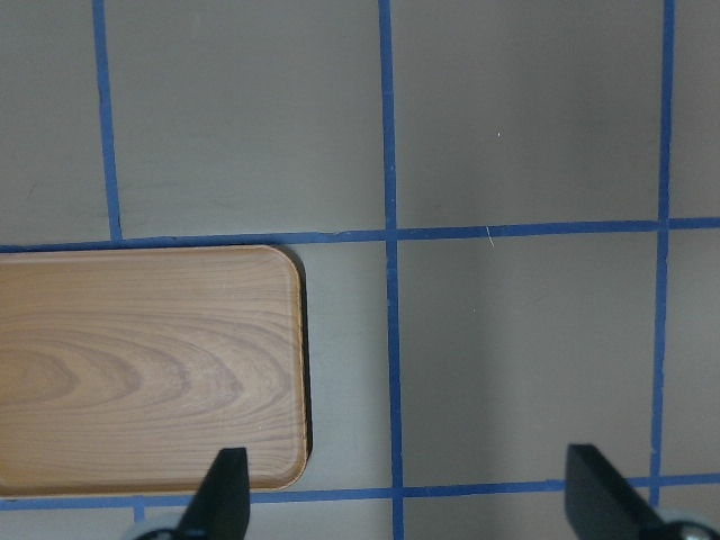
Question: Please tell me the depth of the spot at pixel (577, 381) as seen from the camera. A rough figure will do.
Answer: Estimated at 47 centimetres.

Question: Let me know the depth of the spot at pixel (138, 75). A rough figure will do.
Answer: I'd say 45 centimetres.

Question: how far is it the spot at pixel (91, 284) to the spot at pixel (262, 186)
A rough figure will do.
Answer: approx 18 centimetres

